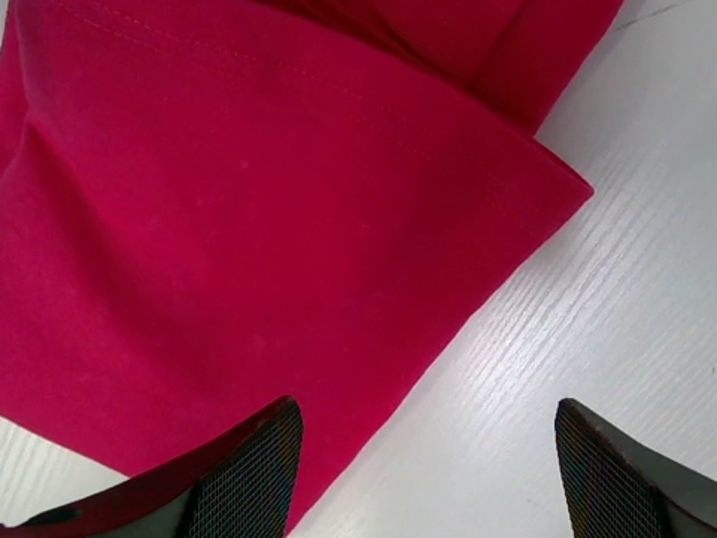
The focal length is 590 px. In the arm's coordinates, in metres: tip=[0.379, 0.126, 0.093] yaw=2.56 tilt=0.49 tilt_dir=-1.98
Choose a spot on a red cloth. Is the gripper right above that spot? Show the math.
Red cloth: pixel (257, 190)
Where the gripper would land: (443, 328)
Error right in the picture ≈ -0.059 m
Error up in the picture ≈ 0.046 m
Picture right, in the arm's axes = (cos(yaw), sin(yaw)) = (cos(2.56), sin(2.56)) = (-0.836, 0.549)
Picture up, in the arm's axes = (-sin(yaw), cos(yaw)) = (-0.549, -0.836)
Move = error right × picture right + error up × picture up = -0.059 × (-0.836, 0.549) + 0.046 × (-0.549, -0.836) = (0.024, -0.071) m
New position = tip + move = (0.379, 0.126) + (0.024, -0.071) = (0.403, 0.055) m
Distance to move = √(0.024² + (-0.071)²) = 0.075 m
Lined up (within 0.02 m)? 0.075 ≥ 0.02, so no
